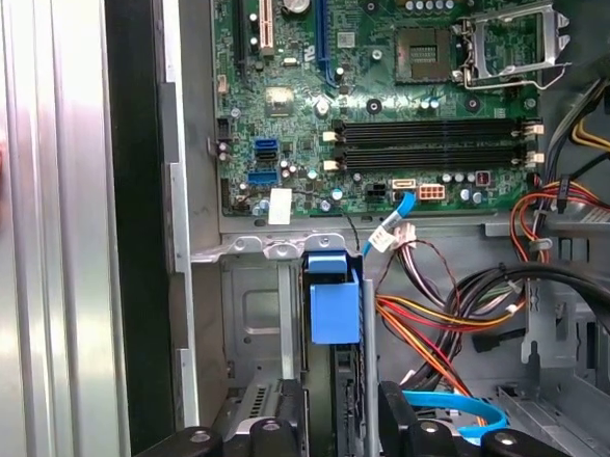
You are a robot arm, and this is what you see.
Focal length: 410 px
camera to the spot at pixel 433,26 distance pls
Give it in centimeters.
31.1

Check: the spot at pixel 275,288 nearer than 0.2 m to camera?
no

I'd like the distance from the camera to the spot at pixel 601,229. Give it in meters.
0.236

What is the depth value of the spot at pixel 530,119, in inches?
11.8

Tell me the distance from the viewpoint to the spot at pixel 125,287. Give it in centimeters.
16.3

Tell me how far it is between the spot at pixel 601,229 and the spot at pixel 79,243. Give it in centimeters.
37.8

